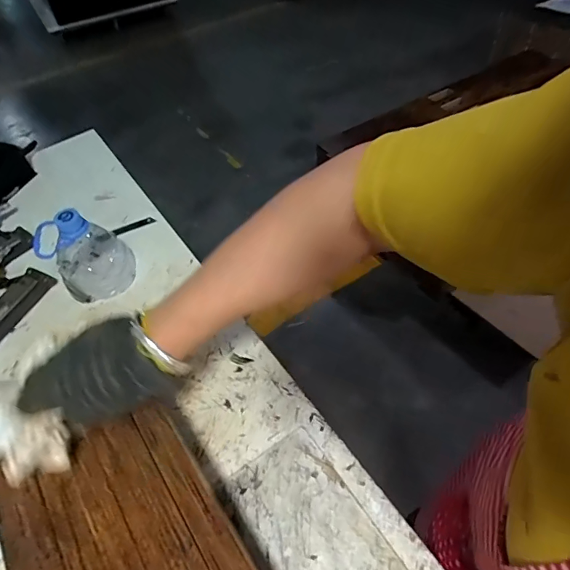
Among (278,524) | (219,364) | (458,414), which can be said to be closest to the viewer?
(278,524)

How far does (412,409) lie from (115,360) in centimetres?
123.6

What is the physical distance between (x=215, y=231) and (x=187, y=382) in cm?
182.9

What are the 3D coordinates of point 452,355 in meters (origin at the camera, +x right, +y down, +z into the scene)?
(0.557, 0.235, 1.415)

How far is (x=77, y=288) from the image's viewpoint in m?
0.615

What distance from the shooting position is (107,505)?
34.2 cm

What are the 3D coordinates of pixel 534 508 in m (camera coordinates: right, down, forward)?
(0.123, 0.110, 0.210)

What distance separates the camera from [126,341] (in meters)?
0.346

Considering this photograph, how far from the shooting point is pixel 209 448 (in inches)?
18.39

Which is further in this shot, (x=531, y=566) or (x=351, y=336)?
(x=351, y=336)

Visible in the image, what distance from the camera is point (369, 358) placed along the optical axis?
1429mm

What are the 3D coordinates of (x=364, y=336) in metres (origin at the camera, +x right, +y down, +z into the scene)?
(0.268, 0.173, 1.436)

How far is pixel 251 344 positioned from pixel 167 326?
0.728 ft

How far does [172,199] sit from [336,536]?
2080mm

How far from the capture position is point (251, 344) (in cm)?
54.1

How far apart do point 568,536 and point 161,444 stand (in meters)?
0.294

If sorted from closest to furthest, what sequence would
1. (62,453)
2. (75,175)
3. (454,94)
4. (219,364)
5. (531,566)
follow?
(531,566) < (62,453) < (219,364) < (75,175) < (454,94)

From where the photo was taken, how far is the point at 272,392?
1.643ft

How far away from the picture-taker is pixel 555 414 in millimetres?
196

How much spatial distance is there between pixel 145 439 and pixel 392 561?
0.240 metres

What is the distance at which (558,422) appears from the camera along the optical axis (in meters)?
0.195

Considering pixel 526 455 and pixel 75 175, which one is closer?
pixel 526 455

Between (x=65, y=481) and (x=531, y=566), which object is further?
(x=65, y=481)
